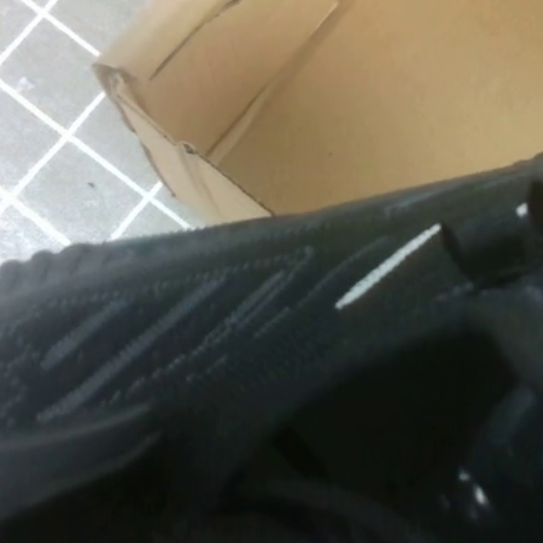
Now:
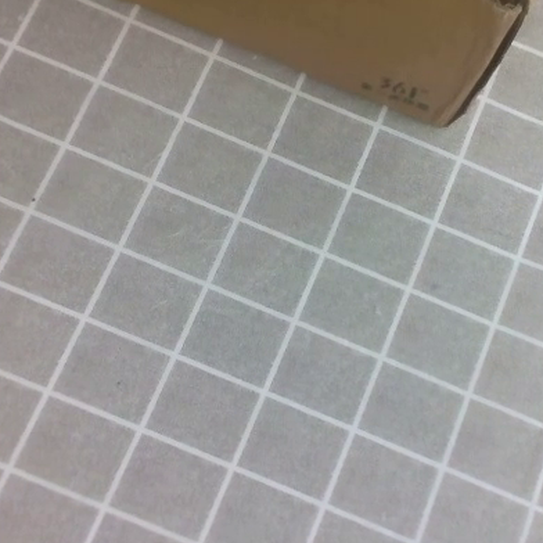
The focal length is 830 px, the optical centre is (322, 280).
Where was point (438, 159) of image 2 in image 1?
out of view
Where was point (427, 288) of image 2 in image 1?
out of view
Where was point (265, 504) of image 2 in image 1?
out of view
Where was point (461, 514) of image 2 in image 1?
out of view
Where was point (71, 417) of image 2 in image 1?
out of view
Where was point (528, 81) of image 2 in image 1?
out of view
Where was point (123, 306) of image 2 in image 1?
out of view
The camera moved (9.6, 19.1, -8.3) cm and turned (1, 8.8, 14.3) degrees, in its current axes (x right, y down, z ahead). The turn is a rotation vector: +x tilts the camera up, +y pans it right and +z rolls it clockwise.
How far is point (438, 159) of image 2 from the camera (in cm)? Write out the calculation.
In image 1: out of view, so can't triangulate
Estimated depth ~ 45.3 cm
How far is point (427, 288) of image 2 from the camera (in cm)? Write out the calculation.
In image 1: out of view, so can't triangulate
Estimated depth ~ 43.5 cm
